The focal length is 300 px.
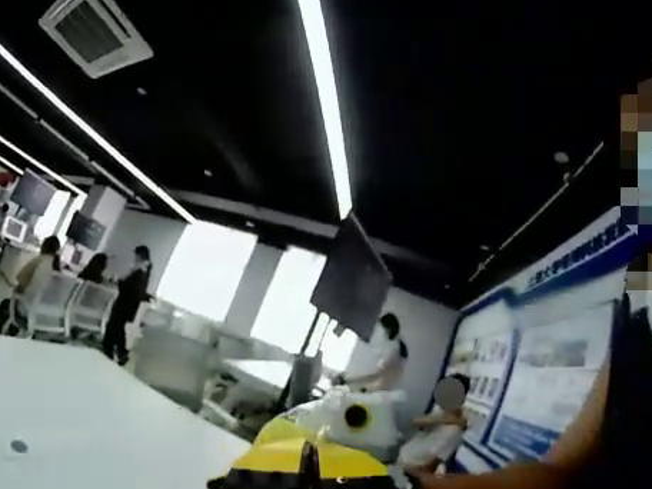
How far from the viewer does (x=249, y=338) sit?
430.5 cm

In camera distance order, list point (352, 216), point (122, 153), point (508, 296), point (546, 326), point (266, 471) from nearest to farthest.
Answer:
point (266, 471) < point (352, 216) < point (546, 326) < point (508, 296) < point (122, 153)

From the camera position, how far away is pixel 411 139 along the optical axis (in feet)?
7.550

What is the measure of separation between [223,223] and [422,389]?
14.233 feet

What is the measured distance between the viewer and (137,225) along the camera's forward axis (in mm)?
5318

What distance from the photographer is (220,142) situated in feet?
10.264

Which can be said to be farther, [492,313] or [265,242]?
[265,242]

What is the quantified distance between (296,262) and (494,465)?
415.7 centimetres

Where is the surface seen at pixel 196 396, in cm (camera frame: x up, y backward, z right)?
(-83.9, -144.1, -73.6)

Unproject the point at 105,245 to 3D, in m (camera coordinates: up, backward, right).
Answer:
(0.192, -5.041, -4.508)

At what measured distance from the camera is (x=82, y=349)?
871 mm

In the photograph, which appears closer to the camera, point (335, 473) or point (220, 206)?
point (335, 473)

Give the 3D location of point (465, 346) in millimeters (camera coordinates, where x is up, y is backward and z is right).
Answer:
(-1245, -3449, 1820)

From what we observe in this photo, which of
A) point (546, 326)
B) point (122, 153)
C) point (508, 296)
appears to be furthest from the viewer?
point (122, 153)

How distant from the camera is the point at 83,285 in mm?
2036

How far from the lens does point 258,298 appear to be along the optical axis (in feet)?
15.737

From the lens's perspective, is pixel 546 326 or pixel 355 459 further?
pixel 546 326

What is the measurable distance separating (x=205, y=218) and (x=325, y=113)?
4107 mm

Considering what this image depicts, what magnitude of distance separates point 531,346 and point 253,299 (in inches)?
159.63

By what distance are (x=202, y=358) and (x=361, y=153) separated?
84.07 inches

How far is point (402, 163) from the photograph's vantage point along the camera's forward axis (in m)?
2.625

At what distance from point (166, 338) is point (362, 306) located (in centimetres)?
109.1

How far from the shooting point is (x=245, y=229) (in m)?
5.285
